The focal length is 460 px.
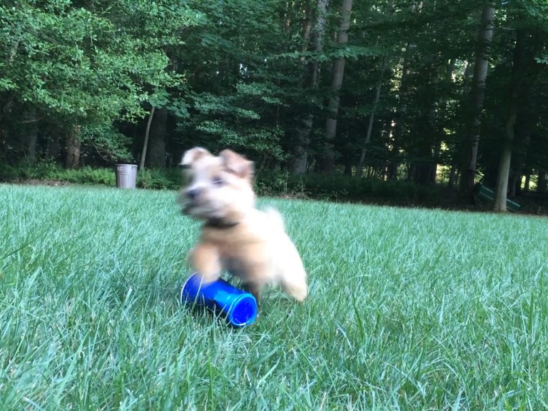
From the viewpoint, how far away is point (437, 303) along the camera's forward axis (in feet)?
7.43

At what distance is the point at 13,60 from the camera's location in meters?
11.2

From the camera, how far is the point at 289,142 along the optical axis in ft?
61.6

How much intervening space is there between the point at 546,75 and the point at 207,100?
11.7m

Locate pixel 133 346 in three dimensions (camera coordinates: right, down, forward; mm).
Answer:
(-431, 434, 1462)

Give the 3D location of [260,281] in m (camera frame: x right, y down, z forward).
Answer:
(-0.05, 0.29, 1.79)

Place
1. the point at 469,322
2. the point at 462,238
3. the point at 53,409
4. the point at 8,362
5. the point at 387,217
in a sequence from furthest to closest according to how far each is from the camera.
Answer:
the point at 387,217
the point at 462,238
the point at 469,322
the point at 8,362
the point at 53,409

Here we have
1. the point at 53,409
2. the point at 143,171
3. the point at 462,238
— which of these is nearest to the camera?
the point at 53,409

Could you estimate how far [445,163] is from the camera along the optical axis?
64.8ft

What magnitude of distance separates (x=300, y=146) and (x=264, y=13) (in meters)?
5.40

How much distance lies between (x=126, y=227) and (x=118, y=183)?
446 inches

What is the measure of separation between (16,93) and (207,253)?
13170 millimetres

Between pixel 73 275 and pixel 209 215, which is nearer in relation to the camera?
pixel 209 215

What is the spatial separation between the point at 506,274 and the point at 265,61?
16372 mm

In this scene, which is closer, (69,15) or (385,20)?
(69,15)

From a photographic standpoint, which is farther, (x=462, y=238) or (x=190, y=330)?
(x=462, y=238)

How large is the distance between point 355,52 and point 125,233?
14.5m

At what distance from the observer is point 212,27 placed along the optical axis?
18.0 metres

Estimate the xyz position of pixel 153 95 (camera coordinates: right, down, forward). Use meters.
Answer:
(-3.70, -3.37, 14.58)

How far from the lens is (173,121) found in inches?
966

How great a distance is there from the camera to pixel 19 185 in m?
11.4

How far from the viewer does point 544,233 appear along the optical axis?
22.4 ft

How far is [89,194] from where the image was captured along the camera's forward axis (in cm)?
808
